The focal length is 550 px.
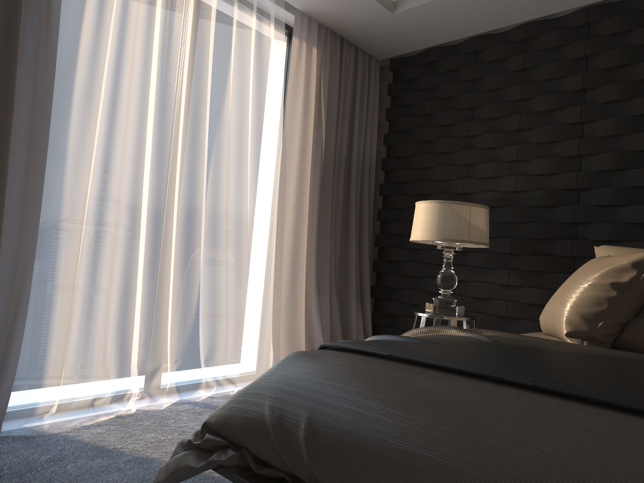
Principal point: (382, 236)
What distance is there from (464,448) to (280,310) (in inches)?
106

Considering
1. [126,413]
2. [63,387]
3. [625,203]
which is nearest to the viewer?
[63,387]

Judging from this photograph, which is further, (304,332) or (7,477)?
(304,332)

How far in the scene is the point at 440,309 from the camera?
3.11 m

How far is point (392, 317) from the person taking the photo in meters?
4.15

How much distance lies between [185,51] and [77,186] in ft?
3.09

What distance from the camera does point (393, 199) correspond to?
4.22 metres

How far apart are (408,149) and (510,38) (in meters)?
1.05

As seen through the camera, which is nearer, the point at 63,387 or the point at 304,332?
the point at 63,387

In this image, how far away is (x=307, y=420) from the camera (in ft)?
4.50

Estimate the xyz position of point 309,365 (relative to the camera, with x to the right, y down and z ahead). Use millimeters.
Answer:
(-212, 372, 1585)

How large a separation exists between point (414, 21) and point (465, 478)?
3.27 meters

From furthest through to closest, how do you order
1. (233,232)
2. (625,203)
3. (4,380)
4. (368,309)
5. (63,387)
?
(368,309)
(233,232)
(625,203)
(63,387)
(4,380)

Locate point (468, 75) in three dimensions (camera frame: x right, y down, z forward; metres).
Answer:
(0.60, -1.12, 3.84)

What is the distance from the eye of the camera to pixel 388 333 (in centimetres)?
411

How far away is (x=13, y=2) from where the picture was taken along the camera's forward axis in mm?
2233

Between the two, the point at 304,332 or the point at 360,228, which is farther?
the point at 360,228

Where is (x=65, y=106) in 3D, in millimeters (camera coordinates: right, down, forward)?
(-1439, -586, 2506)

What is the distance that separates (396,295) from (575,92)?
6.13 ft

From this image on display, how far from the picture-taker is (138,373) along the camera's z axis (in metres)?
2.90

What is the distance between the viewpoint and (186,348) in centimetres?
308

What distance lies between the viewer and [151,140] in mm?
2811

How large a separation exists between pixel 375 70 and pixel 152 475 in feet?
11.0
